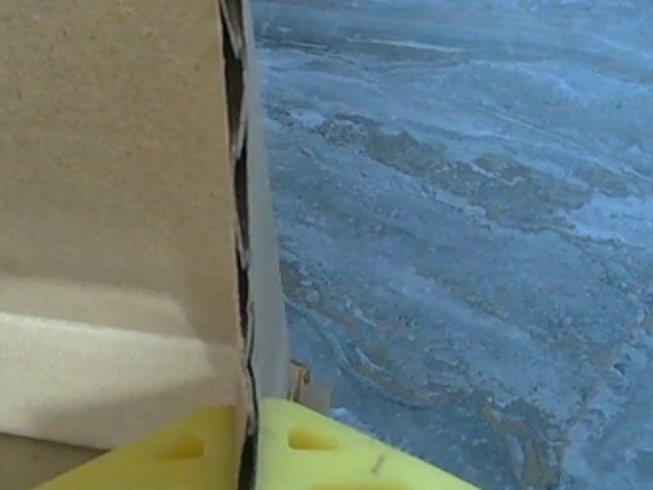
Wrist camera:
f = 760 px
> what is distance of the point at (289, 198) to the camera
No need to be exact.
around 32 centimeters
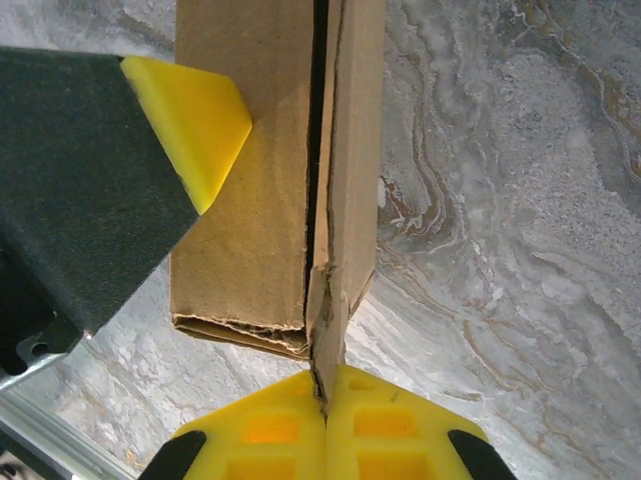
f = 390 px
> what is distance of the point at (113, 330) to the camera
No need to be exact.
around 32 centimeters
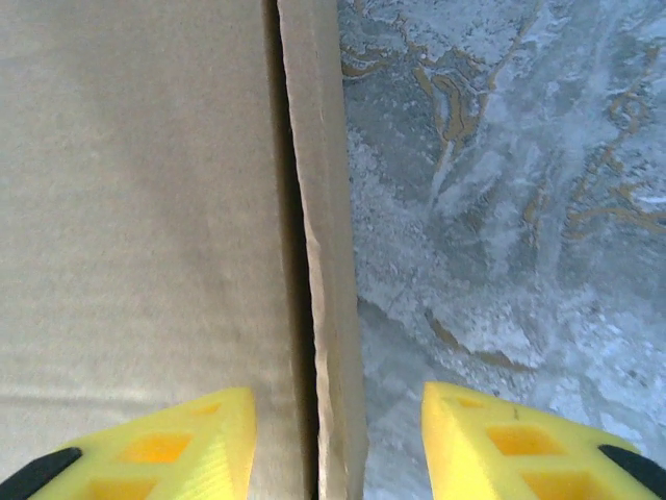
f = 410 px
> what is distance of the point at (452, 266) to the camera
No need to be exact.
around 14 centimeters
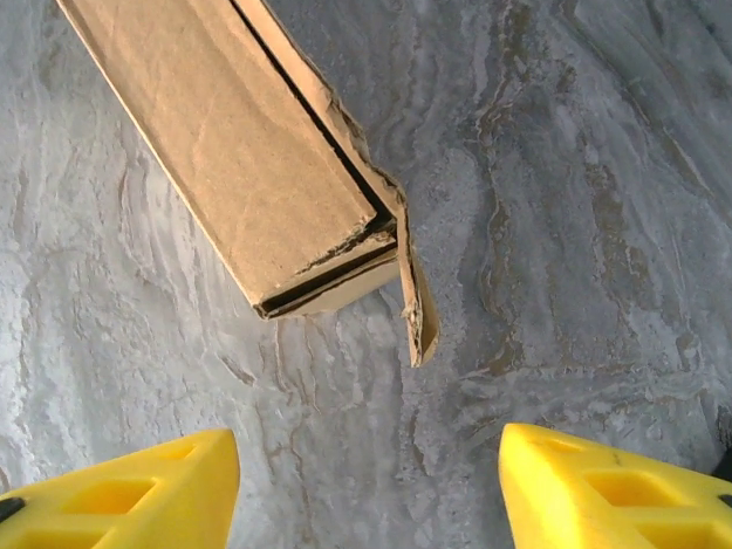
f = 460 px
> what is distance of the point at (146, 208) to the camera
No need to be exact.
around 29 centimeters
